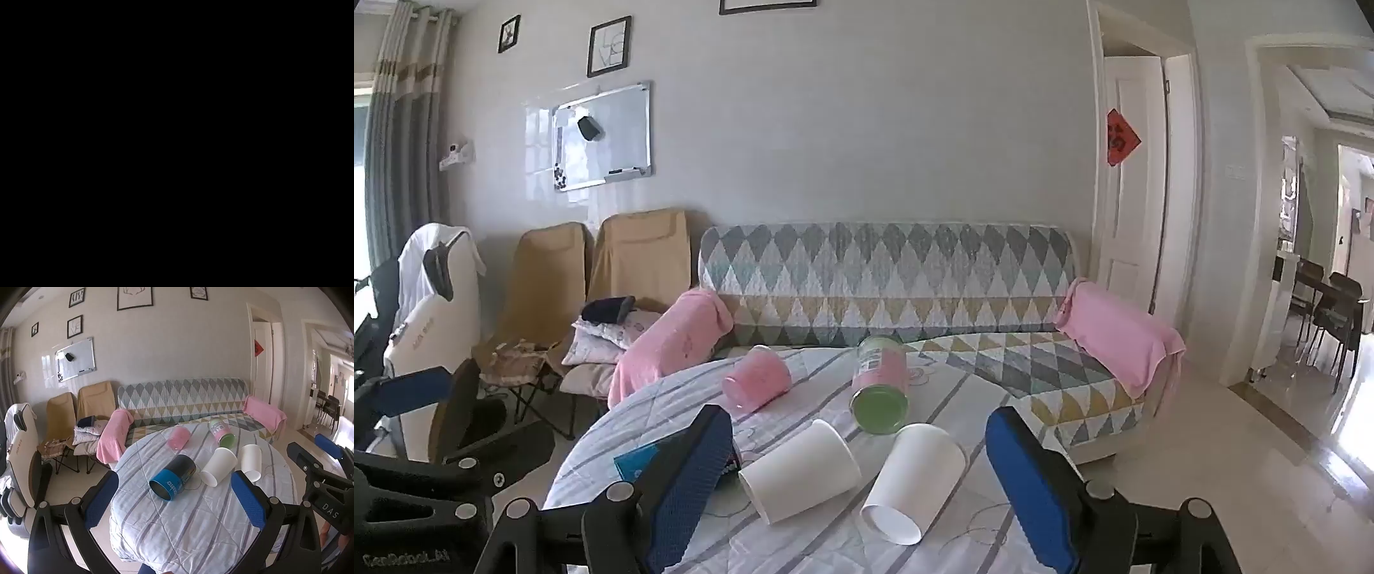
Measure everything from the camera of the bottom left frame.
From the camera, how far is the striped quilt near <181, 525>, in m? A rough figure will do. It's 0.23 m away.
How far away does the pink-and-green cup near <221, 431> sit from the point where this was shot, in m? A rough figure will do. Looks like 0.43 m.
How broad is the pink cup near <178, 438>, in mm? I'd estimate 62 mm.
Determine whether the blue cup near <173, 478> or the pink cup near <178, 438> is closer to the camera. Should be the blue cup.
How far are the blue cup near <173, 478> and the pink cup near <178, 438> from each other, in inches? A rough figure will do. Looks like 7 in.
